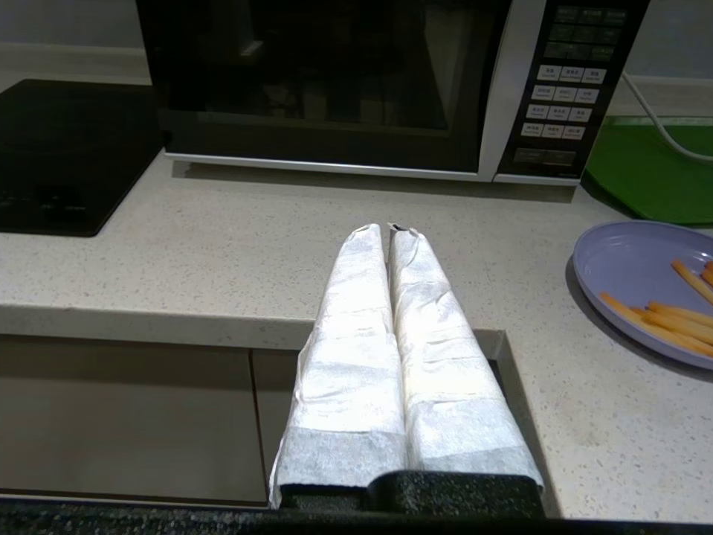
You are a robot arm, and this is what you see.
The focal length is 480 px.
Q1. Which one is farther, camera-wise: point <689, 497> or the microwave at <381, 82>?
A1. The microwave at <381, 82>

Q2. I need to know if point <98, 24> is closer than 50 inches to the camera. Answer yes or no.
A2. Yes

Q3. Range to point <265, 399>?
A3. Roughly 476 millimeters

